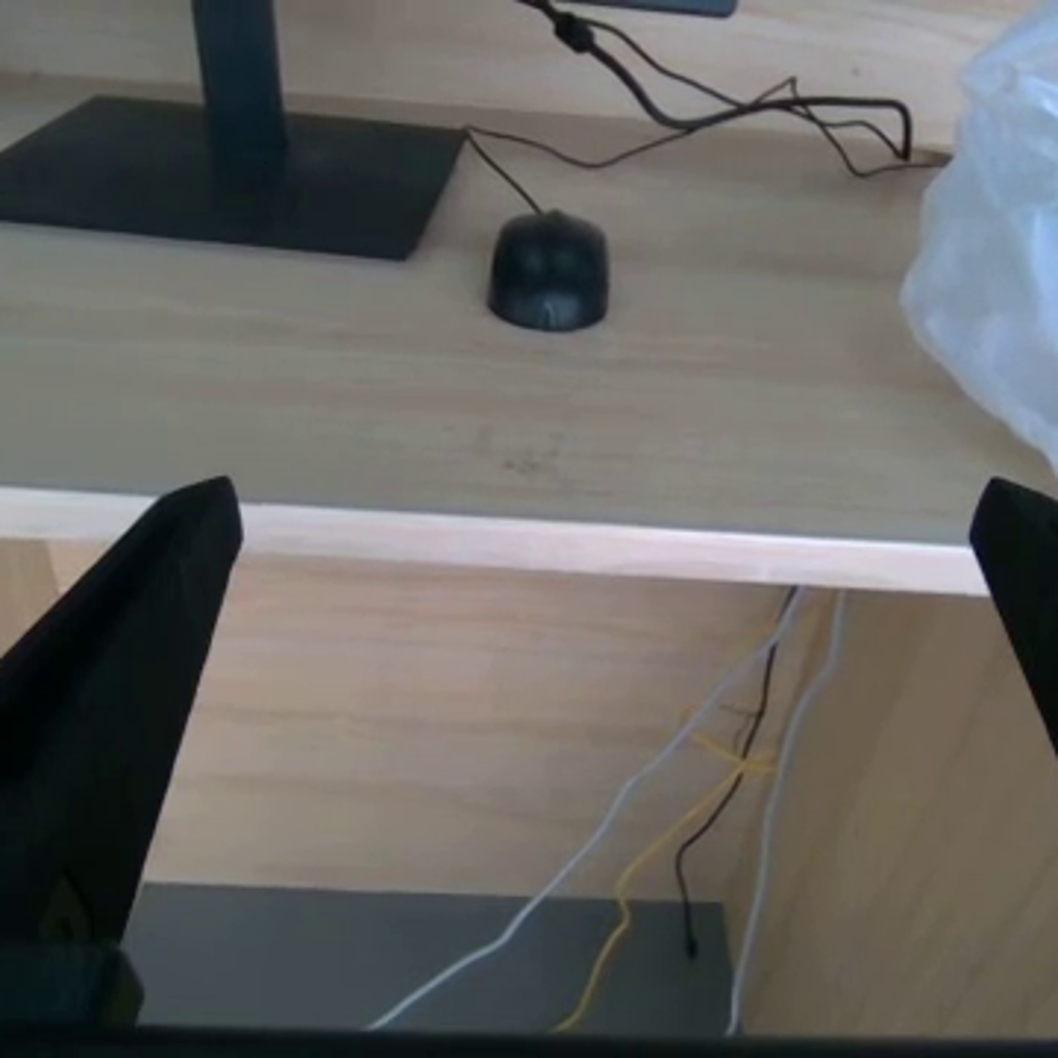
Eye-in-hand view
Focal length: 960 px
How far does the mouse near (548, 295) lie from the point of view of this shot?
38.4 centimeters
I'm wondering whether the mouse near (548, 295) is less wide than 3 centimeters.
no
